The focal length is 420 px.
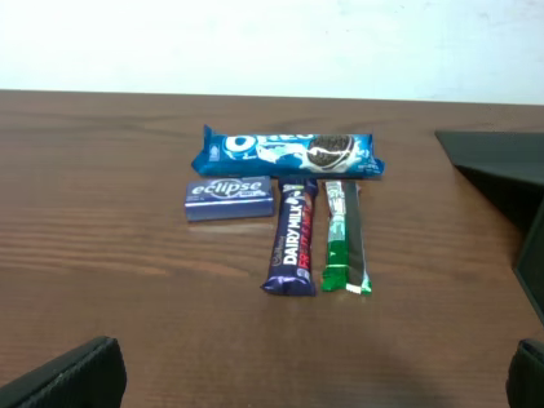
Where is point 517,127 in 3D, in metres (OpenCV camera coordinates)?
(0.328, -0.103, 0.530)

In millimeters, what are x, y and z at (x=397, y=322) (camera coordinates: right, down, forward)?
(90, 85, 291)

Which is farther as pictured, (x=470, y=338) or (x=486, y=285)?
(x=486, y=285)

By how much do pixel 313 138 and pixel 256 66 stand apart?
10.00 inches

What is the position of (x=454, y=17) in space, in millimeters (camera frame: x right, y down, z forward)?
(249, -256, 554)

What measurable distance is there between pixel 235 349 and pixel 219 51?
46.3 cm

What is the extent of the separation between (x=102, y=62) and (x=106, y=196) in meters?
0.304

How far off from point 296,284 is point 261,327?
39 millimetres

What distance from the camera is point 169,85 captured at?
0.651 m

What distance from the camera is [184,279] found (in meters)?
0.335

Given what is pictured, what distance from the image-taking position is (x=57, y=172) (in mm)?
468

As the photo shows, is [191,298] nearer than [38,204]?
Yes

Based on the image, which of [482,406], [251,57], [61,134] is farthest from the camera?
[251,57]

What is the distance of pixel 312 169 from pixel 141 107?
0.993 ft

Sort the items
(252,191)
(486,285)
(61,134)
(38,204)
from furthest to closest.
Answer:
(61,134)
(38,204)
(252,191)
(486,285)

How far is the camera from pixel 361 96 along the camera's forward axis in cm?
63.0

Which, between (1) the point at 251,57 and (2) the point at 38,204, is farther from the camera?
(1) the point at 251,57

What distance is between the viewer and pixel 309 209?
0.369 meters

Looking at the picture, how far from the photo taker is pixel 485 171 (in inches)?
15.67

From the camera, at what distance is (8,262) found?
0.359 m

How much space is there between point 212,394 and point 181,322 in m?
0.062

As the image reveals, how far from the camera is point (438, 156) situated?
1.553 feet

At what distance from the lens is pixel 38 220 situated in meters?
0.403
